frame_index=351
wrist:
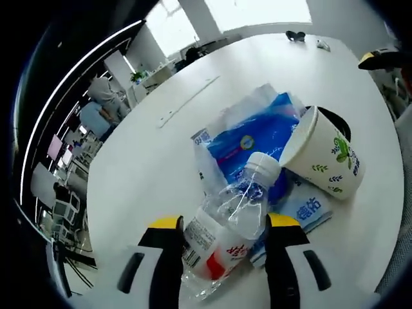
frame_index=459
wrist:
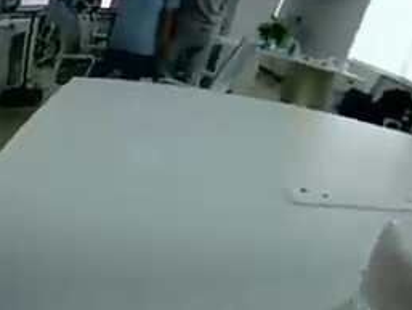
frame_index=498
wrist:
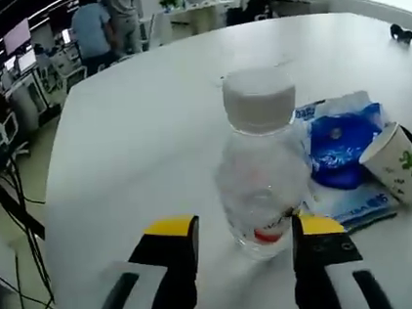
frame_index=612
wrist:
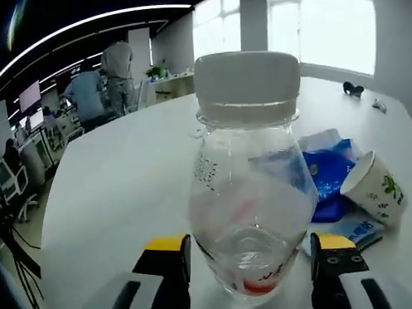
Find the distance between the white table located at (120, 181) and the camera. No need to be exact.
Maybe 324 mm.
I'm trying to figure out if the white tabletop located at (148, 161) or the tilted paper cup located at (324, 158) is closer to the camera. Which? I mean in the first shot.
The tilted paper cup, it seems.
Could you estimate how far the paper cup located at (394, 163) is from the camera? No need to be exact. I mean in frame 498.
About 148 mm.
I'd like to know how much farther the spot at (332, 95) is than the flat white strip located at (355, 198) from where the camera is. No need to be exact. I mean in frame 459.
Depth difference is 2537 mm.
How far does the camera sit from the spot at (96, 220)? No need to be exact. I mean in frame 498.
Close to 261 mm.
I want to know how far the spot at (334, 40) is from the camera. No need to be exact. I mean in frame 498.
603 mm.
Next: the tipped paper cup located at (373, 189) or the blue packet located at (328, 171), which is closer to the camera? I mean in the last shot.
The nearer one is the tipped paper cup.
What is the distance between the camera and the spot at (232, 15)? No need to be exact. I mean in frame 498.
I'd estimate 2252 mm.
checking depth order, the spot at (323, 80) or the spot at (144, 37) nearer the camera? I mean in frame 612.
The spot at (323, 80) is closest.
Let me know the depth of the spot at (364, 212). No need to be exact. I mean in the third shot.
I'd estimate 169 mm.
